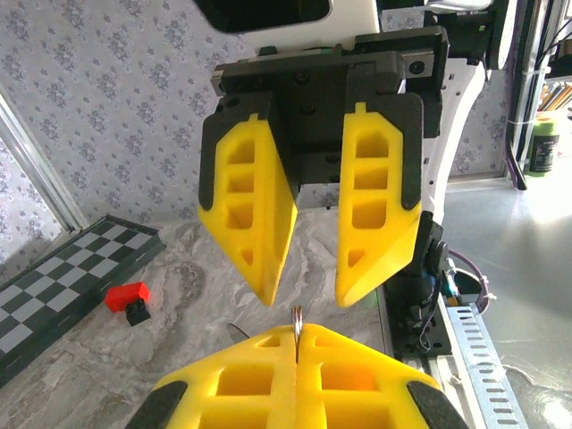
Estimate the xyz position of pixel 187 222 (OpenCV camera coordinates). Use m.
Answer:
(-0.228, 0.015, 0.775)

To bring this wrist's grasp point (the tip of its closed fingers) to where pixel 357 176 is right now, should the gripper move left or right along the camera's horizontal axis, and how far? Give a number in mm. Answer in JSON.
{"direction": "right", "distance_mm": 21}

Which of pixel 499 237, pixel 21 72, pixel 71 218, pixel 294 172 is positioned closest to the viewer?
pixel 294 172

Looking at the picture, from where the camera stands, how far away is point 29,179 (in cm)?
80.1

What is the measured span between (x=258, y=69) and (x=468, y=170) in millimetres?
707

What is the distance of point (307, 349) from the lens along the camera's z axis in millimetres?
76

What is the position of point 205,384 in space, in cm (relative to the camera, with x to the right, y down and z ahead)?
(-1.6, 3.1, 6.4)

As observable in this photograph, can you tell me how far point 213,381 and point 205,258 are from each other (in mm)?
614

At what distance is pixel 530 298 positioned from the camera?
18.50 inches

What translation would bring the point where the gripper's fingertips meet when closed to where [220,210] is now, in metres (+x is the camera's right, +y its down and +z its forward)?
(-0.026, -0.037, 0.030)

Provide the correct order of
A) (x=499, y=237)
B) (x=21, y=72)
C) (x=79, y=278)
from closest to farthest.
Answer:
(x=499, y=237) < (x=79, y=278) < (x=21, y=72)

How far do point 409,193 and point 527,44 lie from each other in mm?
636

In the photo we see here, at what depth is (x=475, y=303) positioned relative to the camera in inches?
18.91

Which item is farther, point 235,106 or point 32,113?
point 32,113

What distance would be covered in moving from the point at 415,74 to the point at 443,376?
1.264ft

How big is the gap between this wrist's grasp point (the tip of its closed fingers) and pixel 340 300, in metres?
0.023

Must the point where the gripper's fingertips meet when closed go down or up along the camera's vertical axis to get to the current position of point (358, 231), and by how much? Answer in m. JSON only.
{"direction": "up", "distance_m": 0.030}

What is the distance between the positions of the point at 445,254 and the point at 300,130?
1.072 feet

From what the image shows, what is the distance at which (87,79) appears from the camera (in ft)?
2.275

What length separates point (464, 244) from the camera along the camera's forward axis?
22.56 inches

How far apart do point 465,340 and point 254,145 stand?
1.403 ft

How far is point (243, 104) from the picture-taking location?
0.444ft

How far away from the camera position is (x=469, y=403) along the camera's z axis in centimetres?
37.7

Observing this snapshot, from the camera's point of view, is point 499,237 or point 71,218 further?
point 71,218

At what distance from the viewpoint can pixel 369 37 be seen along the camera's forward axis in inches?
5.28

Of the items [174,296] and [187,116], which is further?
[187,116]

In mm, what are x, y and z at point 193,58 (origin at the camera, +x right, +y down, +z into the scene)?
(-182, -294, 654)
